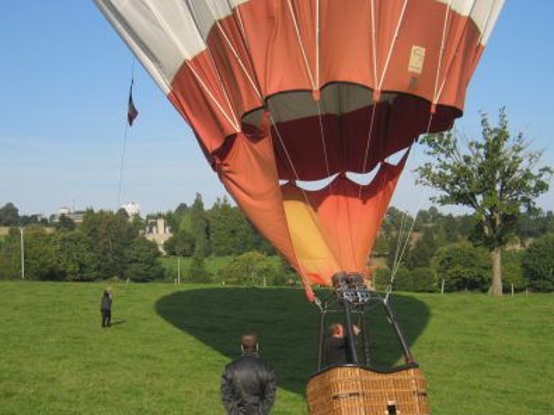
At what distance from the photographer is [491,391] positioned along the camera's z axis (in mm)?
13922

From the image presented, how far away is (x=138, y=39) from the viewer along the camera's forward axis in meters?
10.7

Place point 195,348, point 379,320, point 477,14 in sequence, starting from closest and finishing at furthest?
point 477,14
point 195,348
point 379,320

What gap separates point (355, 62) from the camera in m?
9.22

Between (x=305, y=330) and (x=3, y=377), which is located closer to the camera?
(x=3, y=377)

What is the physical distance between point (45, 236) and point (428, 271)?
34.0 meters

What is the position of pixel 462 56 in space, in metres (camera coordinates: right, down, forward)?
(2.33, -1.90, 10.01)

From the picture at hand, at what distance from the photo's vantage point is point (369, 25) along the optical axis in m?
9.23

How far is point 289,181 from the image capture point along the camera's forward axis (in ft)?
36.8

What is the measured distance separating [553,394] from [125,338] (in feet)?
32.4

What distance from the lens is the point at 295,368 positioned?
1547 cm

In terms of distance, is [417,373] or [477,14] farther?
[477,14]

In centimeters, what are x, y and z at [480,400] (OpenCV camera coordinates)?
(339, 322, 1311)

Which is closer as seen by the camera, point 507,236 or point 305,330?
point 305,330

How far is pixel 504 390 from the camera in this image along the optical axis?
556 inches

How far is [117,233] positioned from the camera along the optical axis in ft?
260

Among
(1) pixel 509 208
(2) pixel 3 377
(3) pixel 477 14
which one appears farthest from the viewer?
(1) pixel 509 208

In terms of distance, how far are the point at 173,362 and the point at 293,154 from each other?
21.7 feet

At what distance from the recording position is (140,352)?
17.1 meters

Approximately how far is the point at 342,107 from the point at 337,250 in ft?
6.87

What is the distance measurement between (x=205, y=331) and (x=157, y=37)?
11.0 metres

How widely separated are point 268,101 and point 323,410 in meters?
4.13

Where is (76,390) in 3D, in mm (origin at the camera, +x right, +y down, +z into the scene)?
(-3312, 3022, 12825)
